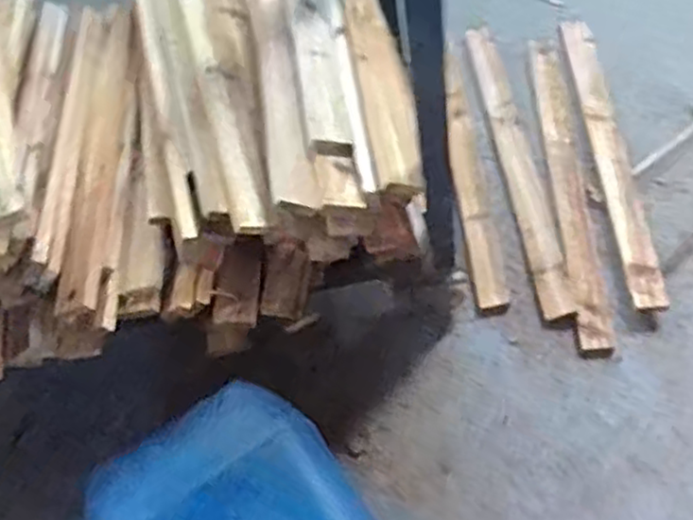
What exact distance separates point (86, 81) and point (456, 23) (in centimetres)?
75.2

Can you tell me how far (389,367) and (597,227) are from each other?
1.350 ft

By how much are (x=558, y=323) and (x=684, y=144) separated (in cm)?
40.0

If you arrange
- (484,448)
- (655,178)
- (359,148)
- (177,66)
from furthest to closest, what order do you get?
(655,178), (484,448), (177,66), (359,148)

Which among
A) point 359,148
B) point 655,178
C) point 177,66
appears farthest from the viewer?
point 655,178

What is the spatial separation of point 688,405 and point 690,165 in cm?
41.7

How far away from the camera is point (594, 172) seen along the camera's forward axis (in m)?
1.267

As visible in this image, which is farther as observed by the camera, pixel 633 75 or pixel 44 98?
pixel 633 75

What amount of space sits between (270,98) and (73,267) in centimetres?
31.7

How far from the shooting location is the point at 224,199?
89.3 centimetres

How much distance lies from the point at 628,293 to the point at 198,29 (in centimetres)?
73.9

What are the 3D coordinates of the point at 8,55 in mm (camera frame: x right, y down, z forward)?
(-440, -266, 987)

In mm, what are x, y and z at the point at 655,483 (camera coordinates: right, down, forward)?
(434, 314, 1048)

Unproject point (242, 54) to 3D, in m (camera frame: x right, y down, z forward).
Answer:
(-0.134, -0.265, 0.973)

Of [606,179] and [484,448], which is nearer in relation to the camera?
[484,448]

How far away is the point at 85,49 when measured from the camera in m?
1.073

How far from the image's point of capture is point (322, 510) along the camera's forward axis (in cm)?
82.8

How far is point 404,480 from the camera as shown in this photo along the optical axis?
42.93 inches

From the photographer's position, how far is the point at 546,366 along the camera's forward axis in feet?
3.772

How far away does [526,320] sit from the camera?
119.4 centimetres

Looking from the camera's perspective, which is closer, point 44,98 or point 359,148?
point 359,148

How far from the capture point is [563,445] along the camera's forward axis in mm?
1084

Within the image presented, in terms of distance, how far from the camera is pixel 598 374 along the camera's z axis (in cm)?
113.0
